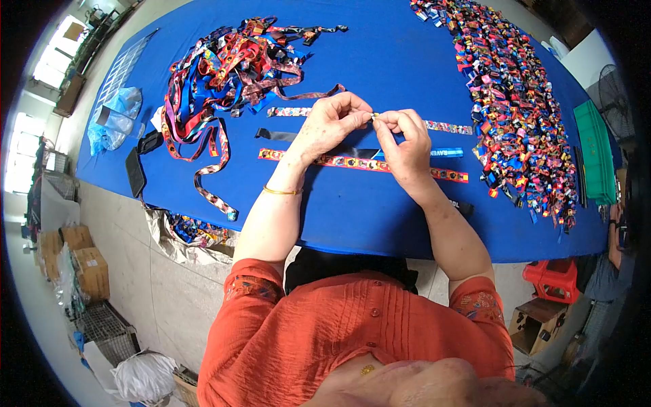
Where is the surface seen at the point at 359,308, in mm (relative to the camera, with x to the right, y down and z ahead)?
(51, 156, 264)

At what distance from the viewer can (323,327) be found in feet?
0.732

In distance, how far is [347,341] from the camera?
0.715 ft

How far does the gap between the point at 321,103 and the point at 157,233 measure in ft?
3.349

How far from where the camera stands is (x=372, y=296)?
289mm

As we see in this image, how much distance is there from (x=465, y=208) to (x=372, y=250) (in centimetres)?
21.7

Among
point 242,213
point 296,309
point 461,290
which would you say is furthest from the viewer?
point 242,213

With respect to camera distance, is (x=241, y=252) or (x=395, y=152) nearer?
(x=395, y=152)

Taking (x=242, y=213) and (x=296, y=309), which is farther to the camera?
(x=242, y=213)

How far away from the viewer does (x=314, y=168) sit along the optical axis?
1.309ft

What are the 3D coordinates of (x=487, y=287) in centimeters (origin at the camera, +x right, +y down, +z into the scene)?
(28.2, 15.3, 25.0)

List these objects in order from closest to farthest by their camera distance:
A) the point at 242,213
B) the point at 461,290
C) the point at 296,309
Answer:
the point at 296,309 → the point at 461,290 → the point at 242,213

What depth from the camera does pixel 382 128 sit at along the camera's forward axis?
0.305 m

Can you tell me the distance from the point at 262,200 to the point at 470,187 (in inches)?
16.34

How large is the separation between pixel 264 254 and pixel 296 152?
18.0cm

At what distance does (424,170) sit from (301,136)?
192mm

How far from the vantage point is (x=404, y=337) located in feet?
0.683

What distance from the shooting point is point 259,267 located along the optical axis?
1.060 feet

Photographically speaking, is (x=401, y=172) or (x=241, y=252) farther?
(x=241, y=252)

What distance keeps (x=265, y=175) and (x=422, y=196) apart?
0.976ft

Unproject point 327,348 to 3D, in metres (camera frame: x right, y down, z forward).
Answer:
(0.005, 0.179, 0.202)

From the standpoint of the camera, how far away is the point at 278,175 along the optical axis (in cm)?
32.5

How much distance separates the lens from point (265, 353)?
18.0cm
